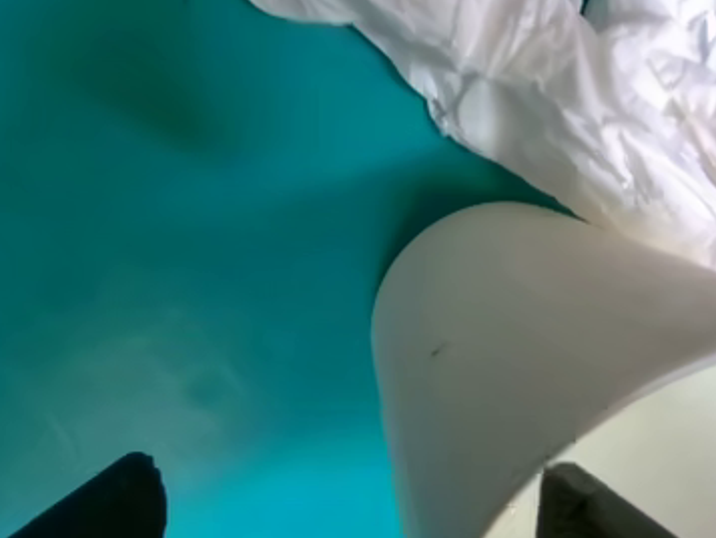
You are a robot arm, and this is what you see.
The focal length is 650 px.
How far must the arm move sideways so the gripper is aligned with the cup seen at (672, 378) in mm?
right by 35
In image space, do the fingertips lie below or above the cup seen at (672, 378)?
below
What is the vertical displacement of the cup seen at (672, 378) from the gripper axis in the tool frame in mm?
up by 30
